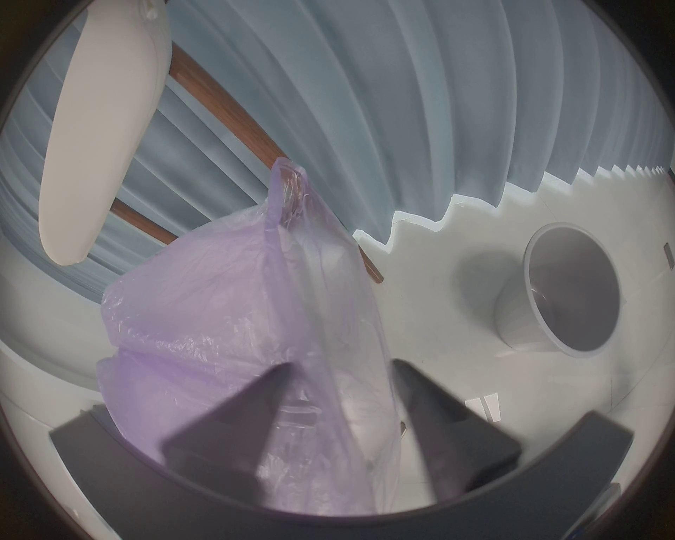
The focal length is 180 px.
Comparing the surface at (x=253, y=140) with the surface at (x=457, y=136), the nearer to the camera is the surface at (x=253, y=140).
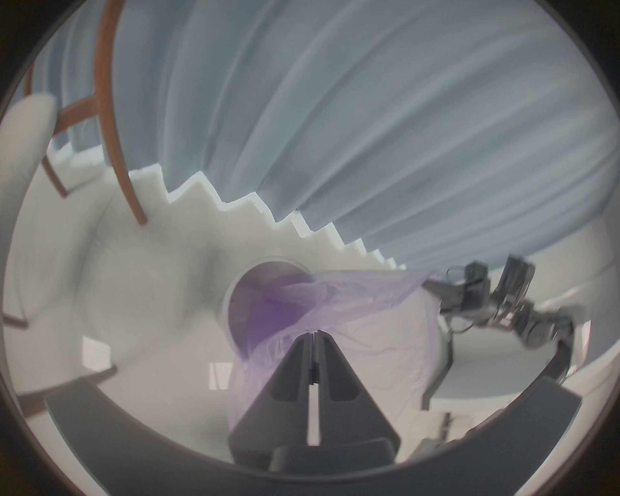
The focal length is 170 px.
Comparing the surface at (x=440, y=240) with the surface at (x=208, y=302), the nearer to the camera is the surface at (x=208, y=302).
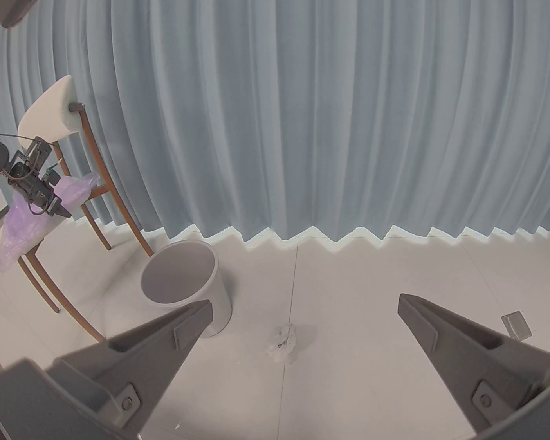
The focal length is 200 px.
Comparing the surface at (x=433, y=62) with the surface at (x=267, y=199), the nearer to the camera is the surface at (x=433, y=62).
